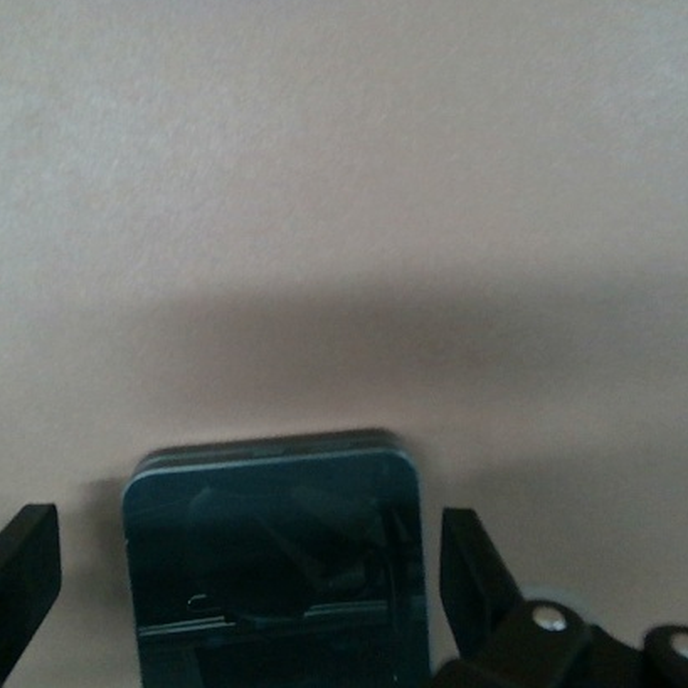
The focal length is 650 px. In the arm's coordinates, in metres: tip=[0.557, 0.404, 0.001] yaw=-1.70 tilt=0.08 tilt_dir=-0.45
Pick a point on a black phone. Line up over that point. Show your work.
Black phone: at (275, 555)
Where the gripper would land: (255, 523)
Offset right in the picture ≈ 0.005 m
Offset up in the picture ≈ -0.003 m
Picture right, in the arm's axes = (cos(yaw), sin(yaw)) = (cos(-1.70), sin(-1.70)) = (-0.129, -0.992)
Picture up, in the arm's axes = (-sin(yaw), cos(yaw)) = (0.992, -0.129)
Move = offset right × picture right + offset up × picture up = 0.005 × (-0.129, -0.992) + (-0.003) × (0.992, -0.129) = (-0.004, -0.005) m
New position = tip + move = (0.557, 0.404) + (-0.004, -0.005) = (0.553, 0.399) m
Distance to move = √((-0.004)² + (-0.005)²) = 0.006 m
Lined up already (within 0.02 m)? 0.006 < 0.02, so yes
